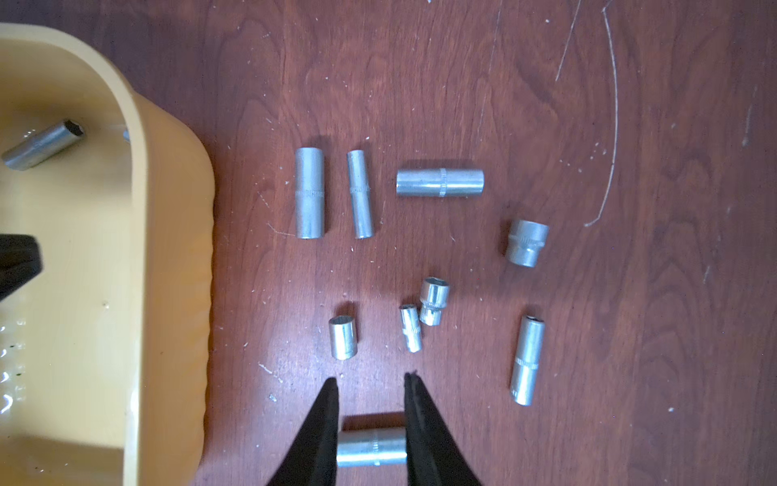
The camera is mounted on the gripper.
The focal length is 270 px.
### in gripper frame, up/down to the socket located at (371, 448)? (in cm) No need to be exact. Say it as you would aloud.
eight centimetres down

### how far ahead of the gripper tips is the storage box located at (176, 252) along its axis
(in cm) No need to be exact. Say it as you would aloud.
five centimetres

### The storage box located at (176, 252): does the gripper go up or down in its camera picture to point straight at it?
up

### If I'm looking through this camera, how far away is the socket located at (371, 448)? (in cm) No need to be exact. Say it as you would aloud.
fifteen centimetres

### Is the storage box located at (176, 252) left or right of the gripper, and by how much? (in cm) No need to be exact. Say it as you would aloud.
ten centimetres left

